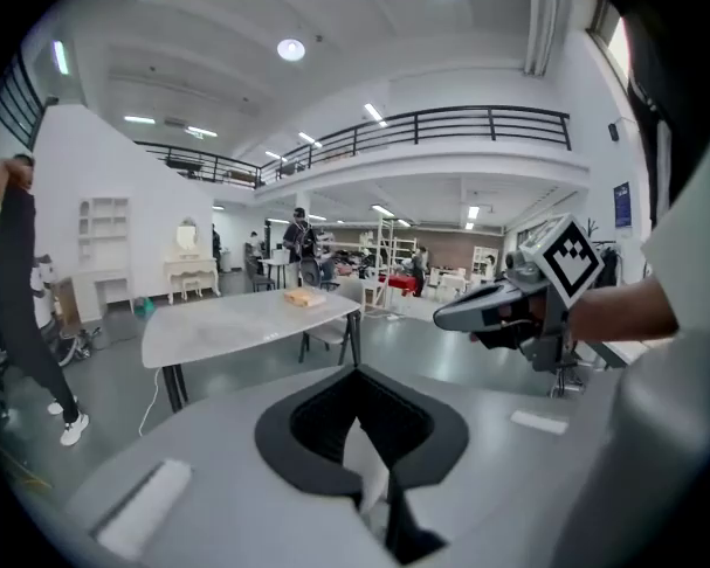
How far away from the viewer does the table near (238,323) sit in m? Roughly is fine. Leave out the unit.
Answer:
0.7
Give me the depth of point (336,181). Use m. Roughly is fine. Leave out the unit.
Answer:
3.3
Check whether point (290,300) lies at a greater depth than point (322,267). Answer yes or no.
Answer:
No
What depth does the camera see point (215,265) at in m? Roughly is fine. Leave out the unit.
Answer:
3.0
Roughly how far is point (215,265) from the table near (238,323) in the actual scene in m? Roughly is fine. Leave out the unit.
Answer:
3.2
